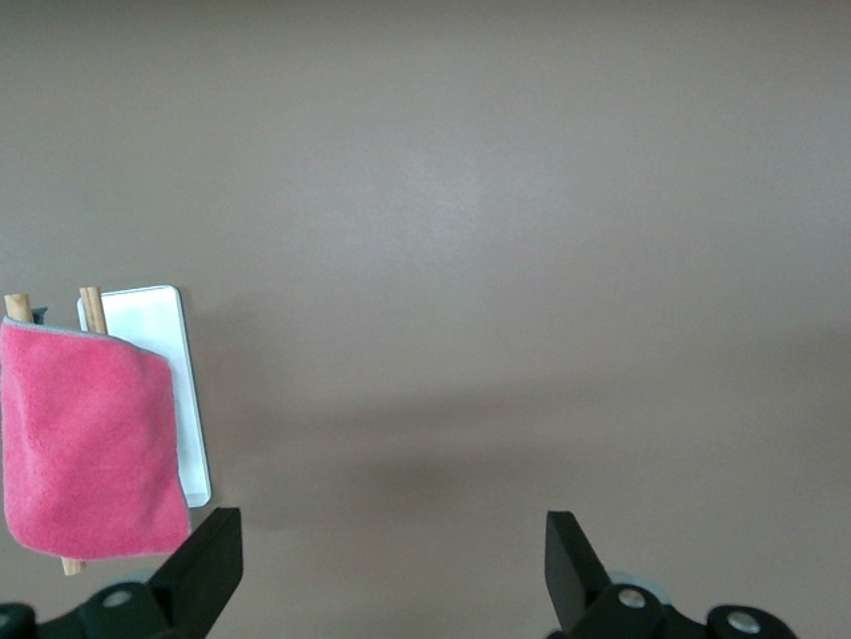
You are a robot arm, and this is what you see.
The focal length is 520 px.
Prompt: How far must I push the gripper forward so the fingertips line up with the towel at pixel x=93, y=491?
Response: 26.7 cm

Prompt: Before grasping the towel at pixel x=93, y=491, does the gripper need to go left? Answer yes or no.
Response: yes

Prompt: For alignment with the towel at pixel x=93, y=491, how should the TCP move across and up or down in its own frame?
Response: left: 27.9 cm, then down: 10.5 cm

